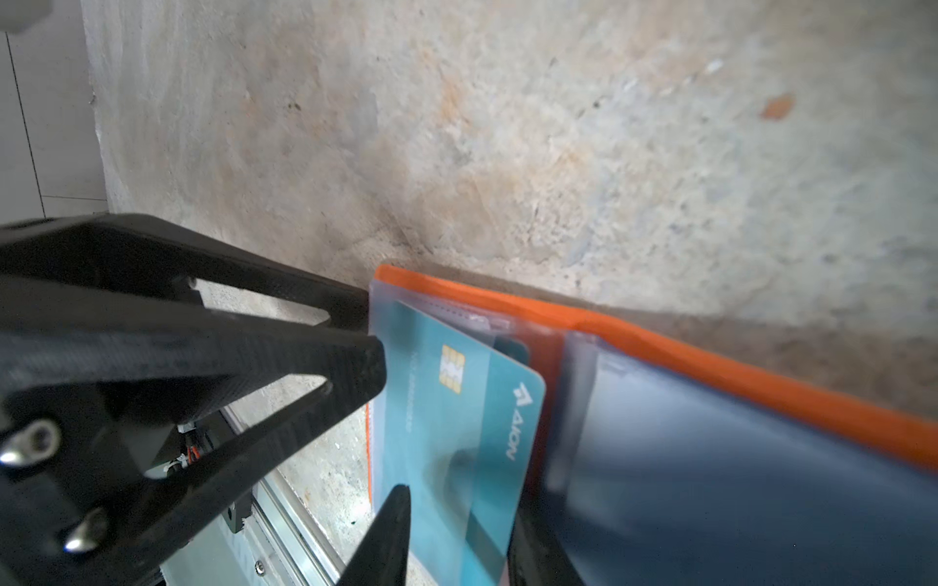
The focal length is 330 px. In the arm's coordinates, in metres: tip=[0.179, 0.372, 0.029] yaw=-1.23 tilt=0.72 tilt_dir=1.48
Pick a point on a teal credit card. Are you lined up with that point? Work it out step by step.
Teal credit card: pixel (457, 430)
Where the gripper would land if lowered straight down: (451, 502)
Error right in the image: about 0.003 m
Error up in the image: about 0.022 m
Image right, in the arm's axes = (cos(yaw), sin(yaw)) = (cos(-1.23), sin(-1.23)) = (0.334, -0.942)
Image up, in the arm's axes = (-sin(yaw), cos(yaw)) = (0.942, 0.334)
Move = error right * image right + error up * image up = 0.003 * (0.334, -0.942) + 0.022 * (0.942, 0.334) = (0.022, 0.005) m
New position = tip + move = (0.179, 0.372) + (0.022, 0.005) = (0.201, 0.377) m
Length of the move = sqrt(0.022^2 + 0.005^2) = 0.023 m
Lined up (within 0.02 m)? 0.023 >= 0.02, so no
